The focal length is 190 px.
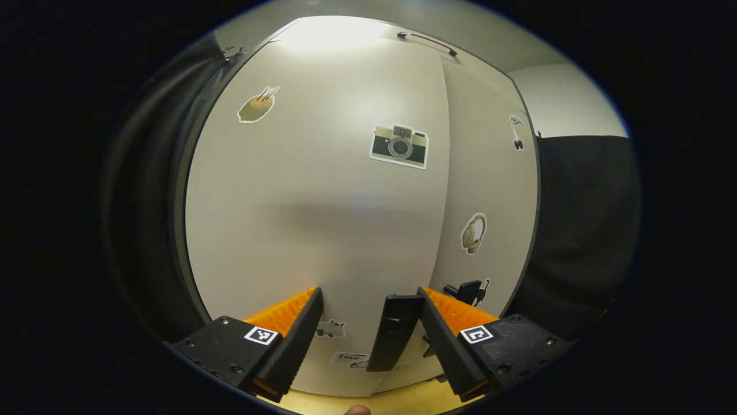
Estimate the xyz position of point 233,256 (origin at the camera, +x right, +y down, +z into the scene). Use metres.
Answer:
(-0.122, 0.047, 0.129)

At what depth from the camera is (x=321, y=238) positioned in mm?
141

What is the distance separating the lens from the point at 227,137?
0.396 feet

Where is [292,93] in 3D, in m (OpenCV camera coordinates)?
(-0.071, -0.123, 0.128)

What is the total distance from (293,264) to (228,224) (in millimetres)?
72

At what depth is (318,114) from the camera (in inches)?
5.28

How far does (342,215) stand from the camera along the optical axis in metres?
0.143

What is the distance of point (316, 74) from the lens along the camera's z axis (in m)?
0.129

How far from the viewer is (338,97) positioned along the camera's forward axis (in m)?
0.135

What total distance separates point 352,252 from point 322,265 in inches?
1.10

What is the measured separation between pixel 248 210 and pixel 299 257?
6.2 centimetres

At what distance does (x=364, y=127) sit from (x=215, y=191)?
0.149 metres

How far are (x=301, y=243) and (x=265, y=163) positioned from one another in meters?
0.081

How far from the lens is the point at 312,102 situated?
0.132 m

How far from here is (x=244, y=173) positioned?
0.128 meters

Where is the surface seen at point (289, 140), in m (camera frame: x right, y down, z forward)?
(-0.065, -0.065, 0.132)

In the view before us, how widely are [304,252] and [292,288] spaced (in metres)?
0.042

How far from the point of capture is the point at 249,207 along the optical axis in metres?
0.130
